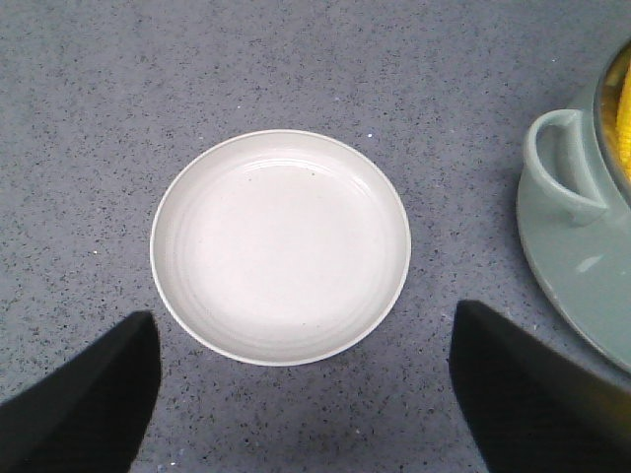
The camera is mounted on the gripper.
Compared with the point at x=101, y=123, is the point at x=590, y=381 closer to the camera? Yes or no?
yes
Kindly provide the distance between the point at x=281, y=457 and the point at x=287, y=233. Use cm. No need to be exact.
I'd say 16 centimetres.
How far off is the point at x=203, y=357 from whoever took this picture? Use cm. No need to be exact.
Somewhere near 35 centimetres.
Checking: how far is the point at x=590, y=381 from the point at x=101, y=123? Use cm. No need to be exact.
I'd say 45 centimetres.
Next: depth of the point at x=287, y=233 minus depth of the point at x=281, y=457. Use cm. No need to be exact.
Depth difference is 7 centimetres.
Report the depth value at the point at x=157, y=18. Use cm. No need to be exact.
The camera is 52 centimetres from the point at x=157, y=18.
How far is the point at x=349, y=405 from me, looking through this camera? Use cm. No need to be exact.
Close to 34 centimetres.
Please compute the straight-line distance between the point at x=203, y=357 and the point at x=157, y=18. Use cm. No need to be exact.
Best guess: 36 centimetres.
